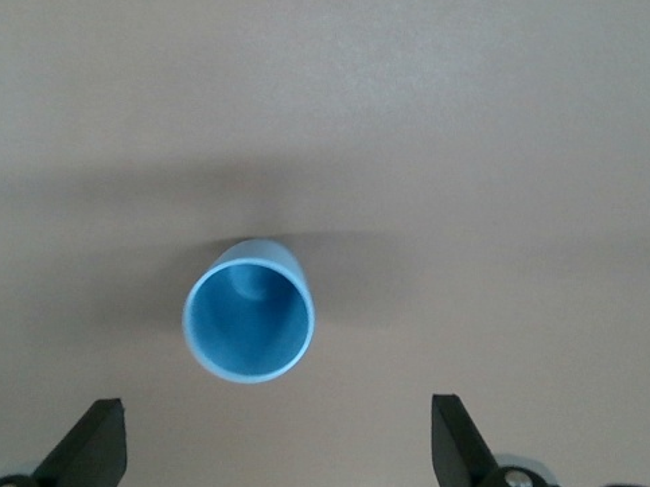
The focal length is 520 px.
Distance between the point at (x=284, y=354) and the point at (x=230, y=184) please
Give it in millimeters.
138 millimeters
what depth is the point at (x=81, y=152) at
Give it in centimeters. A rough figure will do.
38 centimeters
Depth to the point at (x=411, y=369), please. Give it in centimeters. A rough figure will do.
43 centimeters
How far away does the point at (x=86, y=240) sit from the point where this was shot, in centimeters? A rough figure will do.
40 centimeters
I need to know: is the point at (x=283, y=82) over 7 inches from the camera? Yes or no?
Yes
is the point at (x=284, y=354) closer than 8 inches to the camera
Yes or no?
No
